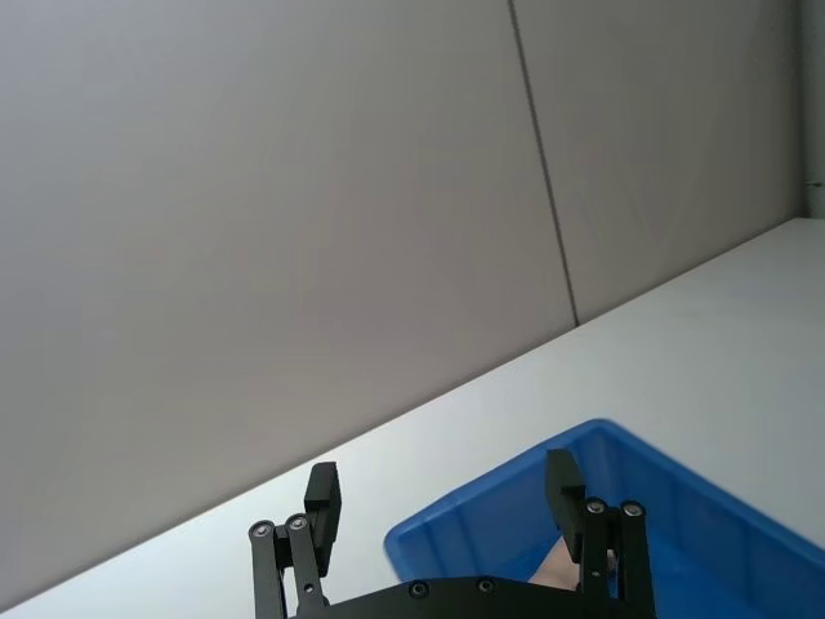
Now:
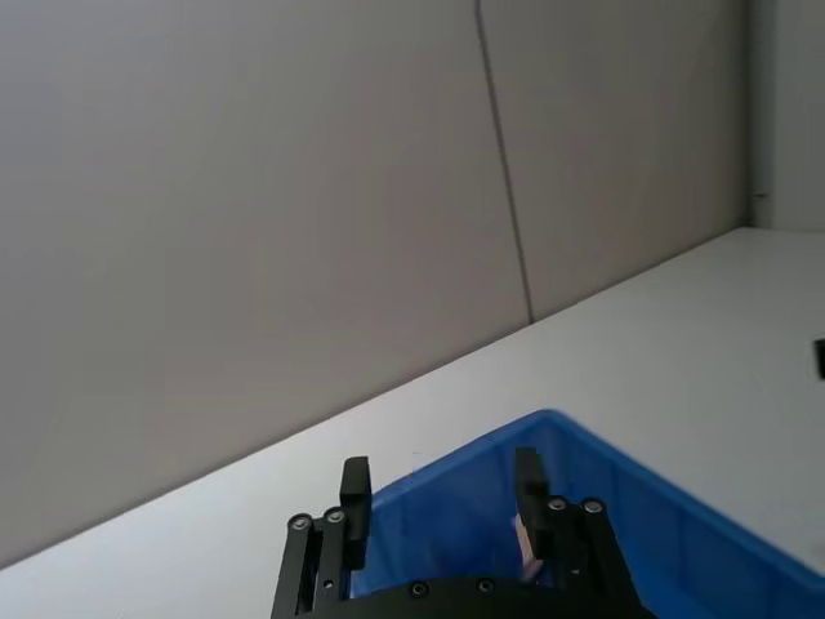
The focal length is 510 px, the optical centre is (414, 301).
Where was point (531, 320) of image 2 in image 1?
[576, 323]
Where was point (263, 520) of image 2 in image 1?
hidden
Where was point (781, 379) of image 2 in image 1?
out of view
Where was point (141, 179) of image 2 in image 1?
[193, 204]
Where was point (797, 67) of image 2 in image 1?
out of view
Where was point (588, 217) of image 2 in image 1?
[633, 216]
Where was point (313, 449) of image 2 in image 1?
[365, 458]
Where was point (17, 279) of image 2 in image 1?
[85, 303]
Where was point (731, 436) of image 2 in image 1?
[796, 442]
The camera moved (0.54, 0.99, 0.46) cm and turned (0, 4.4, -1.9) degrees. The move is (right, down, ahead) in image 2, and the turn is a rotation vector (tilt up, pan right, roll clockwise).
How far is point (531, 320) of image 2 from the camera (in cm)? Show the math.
In image 1: (576, 323)
Lens distortion: small
With the camera's turn undone = (576, 323) rotated by (0, -4.4, 1.9) degrees = (533, 327)
Shift in y = 327 - 320 = 7 px, too small to triangulate
Depth by eye: about 66.2 cm
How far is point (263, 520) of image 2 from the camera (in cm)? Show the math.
In image 1: hidden, so can't triangulate
Depth by eye: about 42.4 cm
